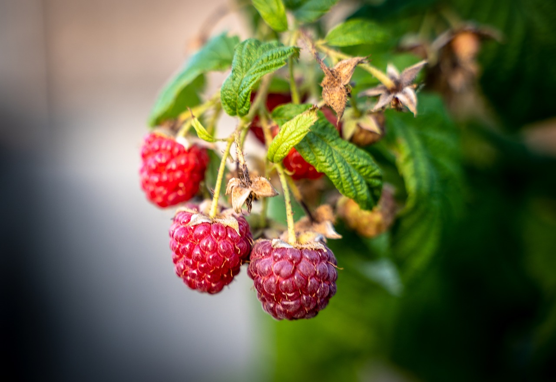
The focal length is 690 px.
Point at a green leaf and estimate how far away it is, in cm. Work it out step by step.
Position in the image: (425, 179)
Opposite edges: (420, 267), (428, 95)
Span in the image = √((428 − 420)² + (267 − 95)²) = 172 px
True span ≈ 4.9 cm
Distance = focal length × true span ÷ span in the image = 690 × 4.9 ÷ 172 = 19.7 cm
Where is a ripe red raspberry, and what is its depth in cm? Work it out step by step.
Position in the image: (293, 278)
Opposite edges: (249, 264), (335, 292)
Span in the image = √((335 − 249)² + (292 − 264)²) = 90 px
True span ≈ 2.0 cm
Distance = focal length × true span ÷ span in the image = 690 × 2.0 ÷ 90 = 15.3 cm
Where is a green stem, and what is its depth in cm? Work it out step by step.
Position in the image: (220, 177)
Opposite edges: (210, 217), (233, 133)
Span in the image = √((233 − 210)² + (217 − 133)²) = 87 px
True span ≈ 1.9 cm
Distance = focal length × true span ÷ span in the image = 690 × 1.9 ÷ 87 = 15.1 cm
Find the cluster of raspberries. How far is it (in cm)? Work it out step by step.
Position in the image: (232, 240)
Opposite edges: (142, 166), (320, 310)
Span in the image = √((320 − 142)² + (310 − 166)²) = 229 px
True span ≈ 5.1 cm
Distance = focal length × true span ÷ span in the image = 690 × 5.1 ÷ 229 = 15.4 cm
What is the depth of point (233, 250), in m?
0.15
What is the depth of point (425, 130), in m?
0.20
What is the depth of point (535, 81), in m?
0.24
